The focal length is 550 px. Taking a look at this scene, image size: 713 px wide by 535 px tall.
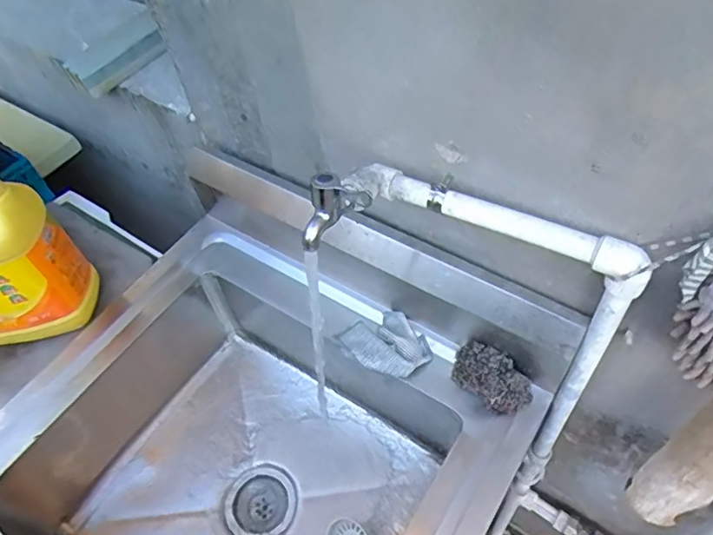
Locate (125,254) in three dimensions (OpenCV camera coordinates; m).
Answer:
(-0.370, -0.022, 0.874)

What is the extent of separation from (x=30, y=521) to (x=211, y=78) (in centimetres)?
64.1

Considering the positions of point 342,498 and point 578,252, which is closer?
point 578,252

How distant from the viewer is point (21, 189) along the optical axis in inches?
24.95

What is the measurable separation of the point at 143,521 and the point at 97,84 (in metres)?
0.684

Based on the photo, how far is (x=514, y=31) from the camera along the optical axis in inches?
16.82

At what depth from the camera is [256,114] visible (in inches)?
29.12

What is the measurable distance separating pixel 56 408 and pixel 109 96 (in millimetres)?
518

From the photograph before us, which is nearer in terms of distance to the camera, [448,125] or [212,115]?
[448,125]

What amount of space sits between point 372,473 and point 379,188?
0.462 metres

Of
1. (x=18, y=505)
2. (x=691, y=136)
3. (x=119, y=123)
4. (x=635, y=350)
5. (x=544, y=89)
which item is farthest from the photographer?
(x=119, y=123)

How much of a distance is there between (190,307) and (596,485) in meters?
0.697

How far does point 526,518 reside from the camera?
1183 mm

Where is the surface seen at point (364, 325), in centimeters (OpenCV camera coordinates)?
(1.1, 7.9, 75.0)

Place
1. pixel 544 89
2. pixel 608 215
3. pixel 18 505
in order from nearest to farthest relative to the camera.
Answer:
pixel 544 89 → pixel 608 215 → pixel 18 505

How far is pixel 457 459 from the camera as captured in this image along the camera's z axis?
634 mm

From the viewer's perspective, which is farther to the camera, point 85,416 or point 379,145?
point 85,416

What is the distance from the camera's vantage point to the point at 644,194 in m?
0.457

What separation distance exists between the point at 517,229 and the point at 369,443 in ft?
1.512

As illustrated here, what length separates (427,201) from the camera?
0.562 meters

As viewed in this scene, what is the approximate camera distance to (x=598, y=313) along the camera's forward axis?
1.786 feet

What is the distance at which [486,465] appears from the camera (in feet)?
2.060

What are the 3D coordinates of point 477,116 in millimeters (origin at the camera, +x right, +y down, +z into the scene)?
(112, -140, 507)
